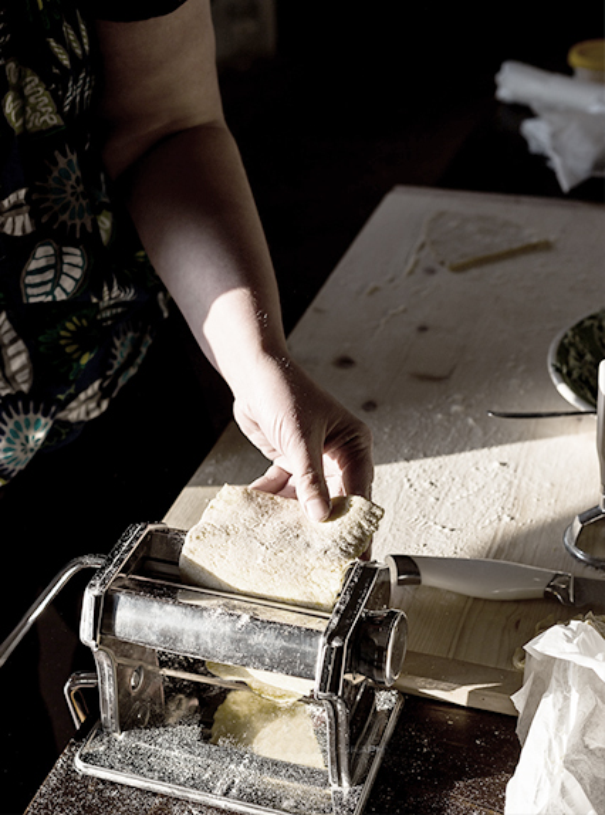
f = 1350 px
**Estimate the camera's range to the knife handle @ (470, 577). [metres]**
1.033

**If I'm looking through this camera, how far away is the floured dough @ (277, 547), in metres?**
0.928

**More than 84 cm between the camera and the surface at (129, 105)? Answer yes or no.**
yes

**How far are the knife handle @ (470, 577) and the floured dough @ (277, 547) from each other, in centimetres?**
18.2

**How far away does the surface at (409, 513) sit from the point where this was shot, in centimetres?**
113.8

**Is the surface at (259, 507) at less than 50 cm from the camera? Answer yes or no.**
no

